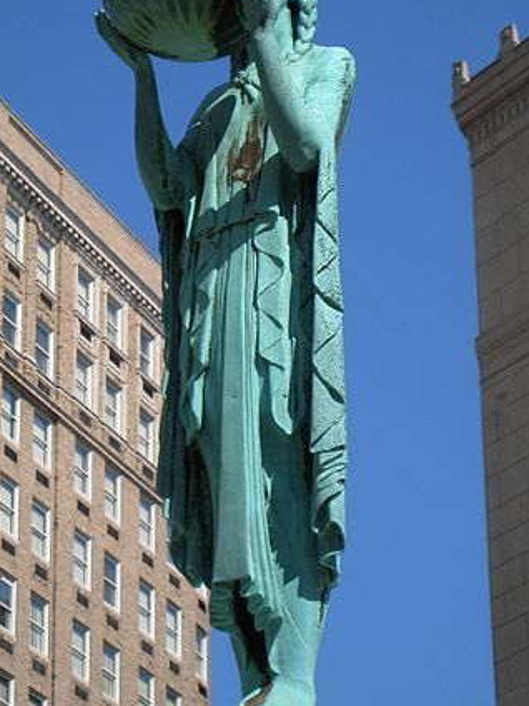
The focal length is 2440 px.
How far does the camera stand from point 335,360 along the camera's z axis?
9617mm

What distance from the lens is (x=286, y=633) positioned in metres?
9.32

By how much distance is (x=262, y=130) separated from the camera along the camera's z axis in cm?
1018

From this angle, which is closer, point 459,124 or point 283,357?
point 283,357

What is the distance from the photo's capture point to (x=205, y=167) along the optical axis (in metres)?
10.3

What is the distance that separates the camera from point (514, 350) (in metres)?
57.1

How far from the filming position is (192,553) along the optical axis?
977 centimetres

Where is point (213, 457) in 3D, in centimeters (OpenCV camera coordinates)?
(-20, 41, 967)

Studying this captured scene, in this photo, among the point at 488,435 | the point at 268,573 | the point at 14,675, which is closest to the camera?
the point at 268,573

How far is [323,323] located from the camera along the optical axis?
9.66m

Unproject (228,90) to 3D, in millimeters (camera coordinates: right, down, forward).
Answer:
(-152, -1115, 10376)

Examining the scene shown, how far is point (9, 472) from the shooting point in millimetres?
78191

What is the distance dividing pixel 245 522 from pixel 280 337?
0.79m

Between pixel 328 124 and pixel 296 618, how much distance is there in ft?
6.72

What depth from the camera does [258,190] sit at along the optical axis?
10047 mm

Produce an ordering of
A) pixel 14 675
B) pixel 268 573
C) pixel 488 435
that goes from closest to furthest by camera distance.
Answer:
pixel 268 573 < pixel 488 435 < pixel 14 675

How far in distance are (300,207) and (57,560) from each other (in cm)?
6996

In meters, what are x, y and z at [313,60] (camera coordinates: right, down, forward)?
(0.21, -1.23, 10.28)

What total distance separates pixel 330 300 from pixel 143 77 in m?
1.38

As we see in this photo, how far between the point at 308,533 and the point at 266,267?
1127mm

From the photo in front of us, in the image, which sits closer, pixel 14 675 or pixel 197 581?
pixel 197 581

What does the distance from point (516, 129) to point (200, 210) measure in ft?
161
